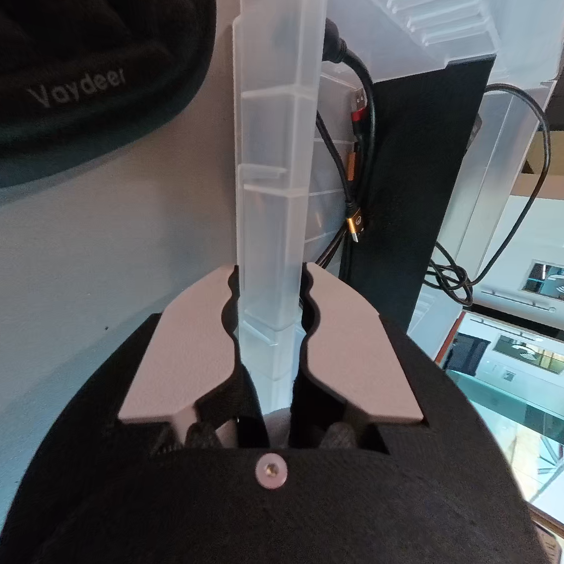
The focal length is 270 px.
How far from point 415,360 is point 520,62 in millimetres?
220

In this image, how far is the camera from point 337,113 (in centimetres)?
18.4

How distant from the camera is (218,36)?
0.112 meters

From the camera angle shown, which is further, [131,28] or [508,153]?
[508,153]

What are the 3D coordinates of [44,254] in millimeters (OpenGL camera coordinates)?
(-81, 10, -89)

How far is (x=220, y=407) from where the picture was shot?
0.070 meters

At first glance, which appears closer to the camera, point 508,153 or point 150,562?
point 150,562

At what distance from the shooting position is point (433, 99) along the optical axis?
0.595ft

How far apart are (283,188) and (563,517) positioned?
681.3cm

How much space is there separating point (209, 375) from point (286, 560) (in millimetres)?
41

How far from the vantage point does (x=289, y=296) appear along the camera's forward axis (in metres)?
0.122

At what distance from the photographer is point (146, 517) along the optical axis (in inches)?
1.69

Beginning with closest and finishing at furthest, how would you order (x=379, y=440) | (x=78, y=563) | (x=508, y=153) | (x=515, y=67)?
(x=78, y=563) < (x=379, y=440) < (x=515, y=67) < (x=508, y=153)

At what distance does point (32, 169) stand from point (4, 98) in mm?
18

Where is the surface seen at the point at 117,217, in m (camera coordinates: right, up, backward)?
(-0.064, 0.025, -0.104)

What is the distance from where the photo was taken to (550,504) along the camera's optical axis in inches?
167.14

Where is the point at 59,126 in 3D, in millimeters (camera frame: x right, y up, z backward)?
(-60, 41, -70)

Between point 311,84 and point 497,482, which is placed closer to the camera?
point 497,482

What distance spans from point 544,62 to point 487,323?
500.0cm

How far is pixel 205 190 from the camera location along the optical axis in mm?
129

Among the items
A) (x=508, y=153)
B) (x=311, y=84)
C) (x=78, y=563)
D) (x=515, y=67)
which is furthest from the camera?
(x=508, y=153)

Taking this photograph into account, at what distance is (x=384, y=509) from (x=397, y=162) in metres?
0.216

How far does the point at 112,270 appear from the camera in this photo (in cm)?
10.8
